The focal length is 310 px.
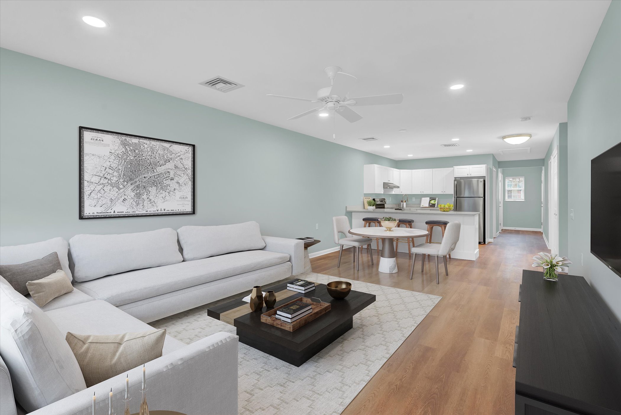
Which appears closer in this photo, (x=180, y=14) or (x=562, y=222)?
(x=180, y=14)

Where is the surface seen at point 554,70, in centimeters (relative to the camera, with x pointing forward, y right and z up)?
(296, 230, 130)

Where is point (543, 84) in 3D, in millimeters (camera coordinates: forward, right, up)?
(3342, 2481, 1304)

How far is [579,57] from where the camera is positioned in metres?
2.71

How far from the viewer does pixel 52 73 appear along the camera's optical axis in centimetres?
289

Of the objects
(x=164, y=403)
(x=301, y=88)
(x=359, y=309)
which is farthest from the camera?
(x=301, y=88)

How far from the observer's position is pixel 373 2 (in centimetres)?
199

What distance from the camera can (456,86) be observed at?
3389 mm

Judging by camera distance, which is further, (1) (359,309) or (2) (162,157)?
(2) (162,157)

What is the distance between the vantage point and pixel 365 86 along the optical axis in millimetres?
3400

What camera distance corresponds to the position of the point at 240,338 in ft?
8.63

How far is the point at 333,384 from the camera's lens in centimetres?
206

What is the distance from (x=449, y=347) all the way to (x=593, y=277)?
121 centimetres

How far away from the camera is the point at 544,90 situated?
351 cm

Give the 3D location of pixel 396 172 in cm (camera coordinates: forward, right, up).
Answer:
(937, 257, 105)

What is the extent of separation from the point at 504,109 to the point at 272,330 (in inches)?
165

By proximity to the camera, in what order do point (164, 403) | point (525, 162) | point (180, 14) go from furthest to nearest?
point (525, 162) → point (180, 14) → point (164, 403)

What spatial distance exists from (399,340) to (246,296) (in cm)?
140

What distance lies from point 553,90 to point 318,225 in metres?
4.20

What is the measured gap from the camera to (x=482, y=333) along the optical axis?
2793mm

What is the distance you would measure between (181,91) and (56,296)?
8.03 feet

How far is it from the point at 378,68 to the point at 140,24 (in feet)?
6.51

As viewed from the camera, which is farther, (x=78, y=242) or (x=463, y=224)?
(x=463, y=224)
